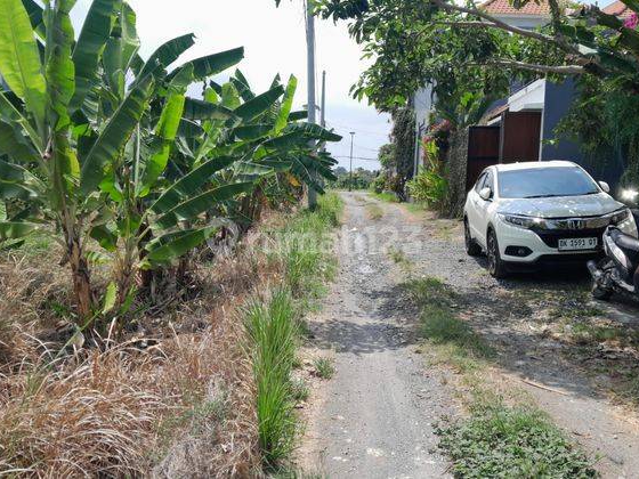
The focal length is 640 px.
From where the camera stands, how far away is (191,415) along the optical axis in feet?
13.1

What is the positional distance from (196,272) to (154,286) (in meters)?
1.12

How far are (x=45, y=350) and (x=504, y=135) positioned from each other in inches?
523

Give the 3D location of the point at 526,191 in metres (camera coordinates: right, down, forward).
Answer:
(3.05, -0.72, 9.49)

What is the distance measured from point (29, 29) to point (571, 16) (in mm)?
5772

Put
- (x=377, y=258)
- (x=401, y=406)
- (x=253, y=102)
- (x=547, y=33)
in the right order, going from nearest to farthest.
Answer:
(x=401, y=406), (x=253, y=102), (x=547, y=33), (x=377, y=258)

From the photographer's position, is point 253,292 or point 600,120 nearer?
point 253,292

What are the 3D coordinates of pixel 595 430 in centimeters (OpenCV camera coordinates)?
(182, 127, 427)

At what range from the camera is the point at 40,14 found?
6789 millimetres

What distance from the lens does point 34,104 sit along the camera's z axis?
5.13 metres

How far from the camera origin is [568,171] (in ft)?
31.8

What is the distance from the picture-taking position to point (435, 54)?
9.46m

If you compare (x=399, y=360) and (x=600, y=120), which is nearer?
(x=399, y=360)

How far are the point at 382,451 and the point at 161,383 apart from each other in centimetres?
160

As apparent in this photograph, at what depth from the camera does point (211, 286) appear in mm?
7967

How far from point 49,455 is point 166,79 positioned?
16.6ft

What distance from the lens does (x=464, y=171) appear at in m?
17.4

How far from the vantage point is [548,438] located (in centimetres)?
397

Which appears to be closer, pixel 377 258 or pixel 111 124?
pixel 111 124

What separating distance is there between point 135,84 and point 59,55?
0.91 meters

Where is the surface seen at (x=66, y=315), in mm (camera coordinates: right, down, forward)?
(-2427, 728, 6131)

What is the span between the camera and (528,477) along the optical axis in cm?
359

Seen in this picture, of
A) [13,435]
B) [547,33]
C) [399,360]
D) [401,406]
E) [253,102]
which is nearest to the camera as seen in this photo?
[13,435]
